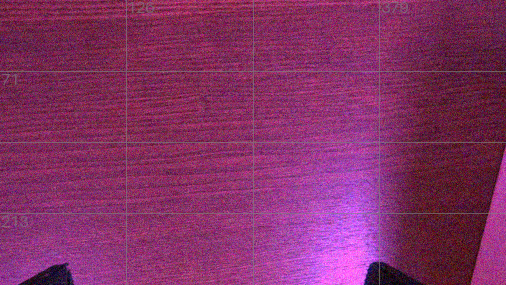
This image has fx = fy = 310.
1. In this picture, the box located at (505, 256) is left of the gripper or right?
right
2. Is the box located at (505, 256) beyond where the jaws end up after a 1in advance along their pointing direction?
yes
